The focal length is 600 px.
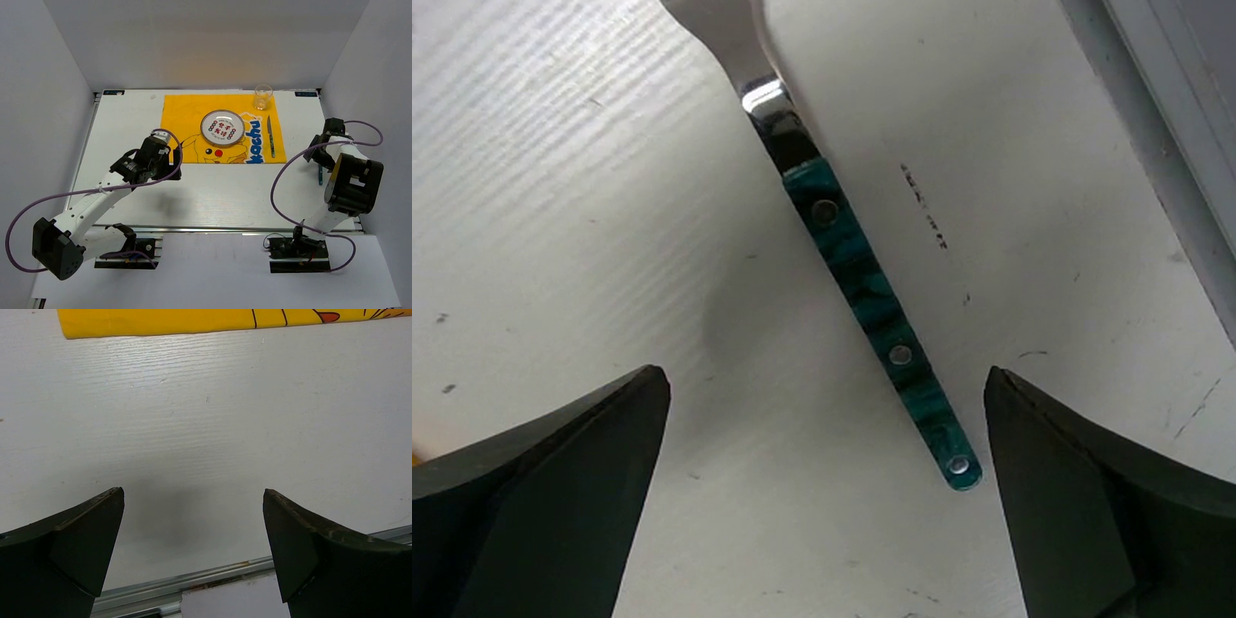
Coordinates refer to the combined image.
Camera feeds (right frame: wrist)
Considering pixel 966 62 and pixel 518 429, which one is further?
pixel 966 62

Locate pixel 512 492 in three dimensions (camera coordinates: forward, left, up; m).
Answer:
(0.085, 0.043, -0.026)

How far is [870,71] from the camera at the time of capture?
145mm

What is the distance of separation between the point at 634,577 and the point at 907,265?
143mm

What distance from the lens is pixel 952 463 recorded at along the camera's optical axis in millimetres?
187

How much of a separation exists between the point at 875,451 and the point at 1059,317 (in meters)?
0.07

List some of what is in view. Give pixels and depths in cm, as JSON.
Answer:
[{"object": "green riveted handle", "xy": [872, 307], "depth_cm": 16.1}]

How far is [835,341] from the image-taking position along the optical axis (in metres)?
0.17

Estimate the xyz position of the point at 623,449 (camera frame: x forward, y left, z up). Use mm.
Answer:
(125, 41, -29)

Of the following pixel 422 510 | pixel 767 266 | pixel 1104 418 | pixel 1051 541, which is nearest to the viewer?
pixel 422 510

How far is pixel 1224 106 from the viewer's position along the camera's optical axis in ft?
0.52

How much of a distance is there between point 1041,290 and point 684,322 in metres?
0.10

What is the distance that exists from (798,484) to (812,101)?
11.8 centimetres

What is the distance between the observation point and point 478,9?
0.444 feet

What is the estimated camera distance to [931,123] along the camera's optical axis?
5.95 inches

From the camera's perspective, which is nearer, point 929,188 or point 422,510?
point 422,510

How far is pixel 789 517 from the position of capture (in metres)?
0.20

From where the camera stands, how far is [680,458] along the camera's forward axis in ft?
0.62
